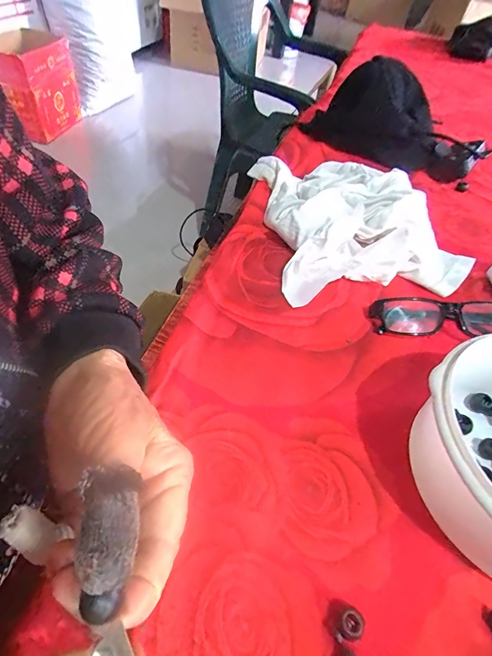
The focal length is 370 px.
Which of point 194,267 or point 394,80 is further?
point 194,267

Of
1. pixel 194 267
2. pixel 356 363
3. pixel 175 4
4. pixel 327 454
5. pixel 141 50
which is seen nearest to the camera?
pixel 327 454

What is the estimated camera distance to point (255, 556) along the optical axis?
22.2 cm

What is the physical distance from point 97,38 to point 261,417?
6.292 ft

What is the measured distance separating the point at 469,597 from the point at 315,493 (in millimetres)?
102

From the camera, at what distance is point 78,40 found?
150.0 centimetres

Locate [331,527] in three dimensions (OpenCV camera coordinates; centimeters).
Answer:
(5.6, 13.1, 24.1)

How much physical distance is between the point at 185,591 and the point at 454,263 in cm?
42.6

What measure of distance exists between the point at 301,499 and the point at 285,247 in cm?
27.2

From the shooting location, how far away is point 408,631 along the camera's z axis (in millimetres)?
210

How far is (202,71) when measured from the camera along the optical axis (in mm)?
2069

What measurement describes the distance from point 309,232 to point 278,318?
11.3 cm

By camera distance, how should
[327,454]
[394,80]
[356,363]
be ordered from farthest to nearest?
[394,80]
[356,363]
[327,454]

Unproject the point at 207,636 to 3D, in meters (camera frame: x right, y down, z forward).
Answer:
(-0.021, 0.166, 0.193)

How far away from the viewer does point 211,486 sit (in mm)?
242

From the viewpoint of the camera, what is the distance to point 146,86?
7.104ft

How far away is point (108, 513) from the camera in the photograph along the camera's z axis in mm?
148

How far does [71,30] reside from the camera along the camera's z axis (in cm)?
146.9

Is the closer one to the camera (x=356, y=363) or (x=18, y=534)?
(x=18, y=534)

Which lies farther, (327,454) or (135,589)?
(327,454)

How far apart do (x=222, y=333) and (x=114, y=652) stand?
9.20 inches

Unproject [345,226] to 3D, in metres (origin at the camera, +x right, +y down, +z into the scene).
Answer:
(0.108, -0.110, 0.404)

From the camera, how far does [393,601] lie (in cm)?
21.9
